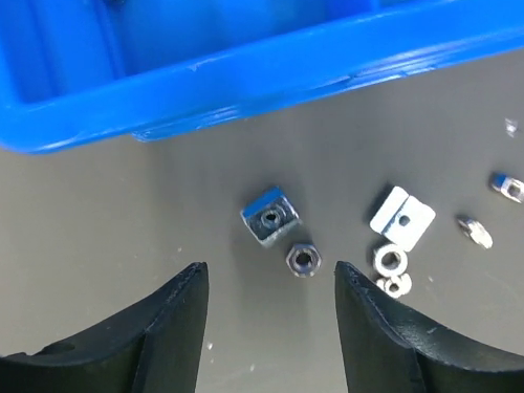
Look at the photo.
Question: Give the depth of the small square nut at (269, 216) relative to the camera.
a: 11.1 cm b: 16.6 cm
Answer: b

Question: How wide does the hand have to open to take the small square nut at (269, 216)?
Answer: 1.9 cm

